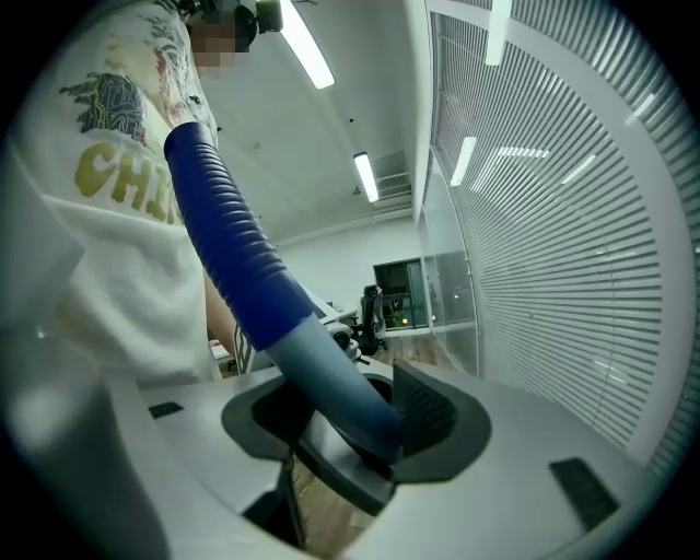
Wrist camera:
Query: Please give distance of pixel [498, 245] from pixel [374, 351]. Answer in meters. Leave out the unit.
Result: 1.68
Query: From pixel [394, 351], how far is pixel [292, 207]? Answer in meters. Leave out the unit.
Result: 3.82
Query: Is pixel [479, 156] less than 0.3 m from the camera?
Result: No
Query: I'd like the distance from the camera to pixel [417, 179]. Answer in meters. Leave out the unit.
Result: 2.23
